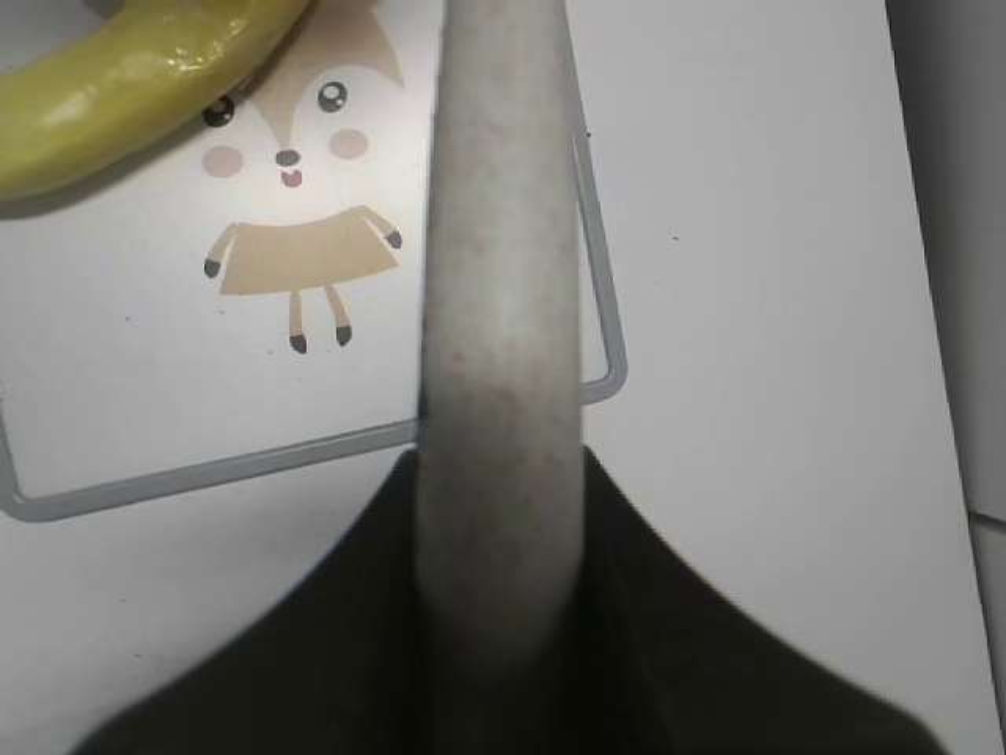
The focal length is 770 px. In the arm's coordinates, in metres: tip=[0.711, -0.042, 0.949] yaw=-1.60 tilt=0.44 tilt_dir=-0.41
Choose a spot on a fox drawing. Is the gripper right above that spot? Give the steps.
Fox drawing: at (301, 236)
Going straight down, the gripper lands at: (498, 510)
Offset right in the picture ≈ -0.039 m
Offset up in the picture ≈ 0.062 m
Picture right, in the arm's axes = (cos(yaw), sin(yaw)) = (cos(-1.60), sin(-1.60)) = (-0.029, -1.000)
Picture up, in the arm's axes = (-sin(yaw), cos(yaw)) = (1.000, -0.029)
Move = offset right × picture right + offset up × picture up = -0.039 × (-0.029, -1.000) + 0.062 × (1.000, -0.029) = (0.063, 0.037) m
Goal = tip + move = (0.711, -0.042) + (0.063, 0.037) = (0.774, -0.005) m
Length of the move = √(0.063² + 0.037²) = 0.073 m
Lined up (within 0.02 m)? 0.073 ≥ 0.02, so no
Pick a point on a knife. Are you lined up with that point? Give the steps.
Knife: at (497, 301)
Going straight down, the gripper lands at: (498, 510)
Offset right in the picture ≈ -0.007 m
Offset up in the picture ≈ 0.031 m
Picture right, in the arm's axes = (cos(yaw), sin(yaw)) = (cos(-1.60), sin(-1.60)) = (-0.029, -1.000)
Picture up, in the arm's axes = (-sin(yaw), cos(yaw)) = (1.000, -0.029)
Move = offset right × picture right + offset up × picture up = -0.007 × (-0.029, -1.000) + 0.031 × (1.000, -0.029) = (0.031, 0.006) m
Goal = tip + move = (0.711, -0.042) + (0.031, 0.006) = (0.742, -0.036) m
Length of the move = √(0.031² + 0.006²) = 0.032 m
Lined up (within 0.02 m)? 0.032 ≥ 0.02, so no
